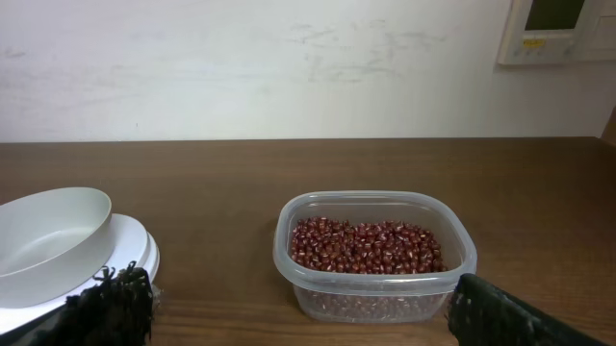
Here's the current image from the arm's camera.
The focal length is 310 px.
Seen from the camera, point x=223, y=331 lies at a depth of 268 mm.
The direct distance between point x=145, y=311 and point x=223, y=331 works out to 204 mm.
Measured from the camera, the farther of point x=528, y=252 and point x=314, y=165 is point x=314, y=165.
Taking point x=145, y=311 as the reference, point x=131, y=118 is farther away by 531 mm.
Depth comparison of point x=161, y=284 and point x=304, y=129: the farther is point x=304, y=129.
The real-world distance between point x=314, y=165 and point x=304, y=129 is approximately 119 mm.
